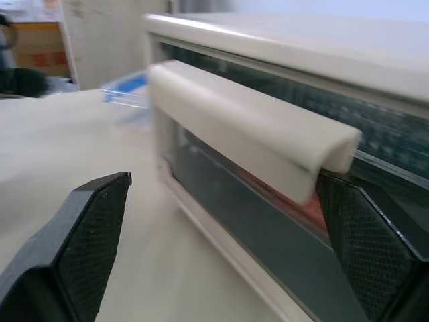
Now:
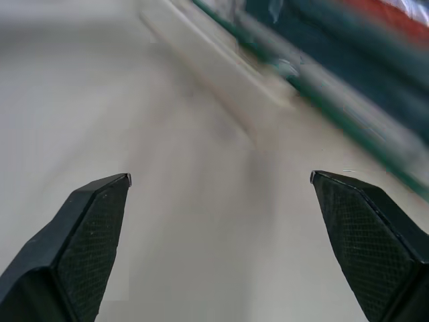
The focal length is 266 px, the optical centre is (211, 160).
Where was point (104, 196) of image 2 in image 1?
on the gripper
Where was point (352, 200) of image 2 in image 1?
on the gripper
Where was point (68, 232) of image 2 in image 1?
on the gripper
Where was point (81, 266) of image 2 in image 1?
on the gripper
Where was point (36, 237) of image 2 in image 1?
on the gripper
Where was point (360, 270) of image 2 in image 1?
on the gripper
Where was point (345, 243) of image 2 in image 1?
on the gripper
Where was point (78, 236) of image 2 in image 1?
on the gripper
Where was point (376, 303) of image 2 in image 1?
on the gripper
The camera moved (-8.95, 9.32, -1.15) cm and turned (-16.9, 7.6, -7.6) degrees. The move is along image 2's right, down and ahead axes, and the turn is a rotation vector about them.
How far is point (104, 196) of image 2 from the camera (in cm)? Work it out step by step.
Match in image 1: it moves with the camera, so can't triangulate
Depth by eye: about 7.7 cm
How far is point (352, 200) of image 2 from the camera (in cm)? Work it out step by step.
Match in image 1: it moves with the camera, so can't triangulate
Depth by eye: about 7.5 cm
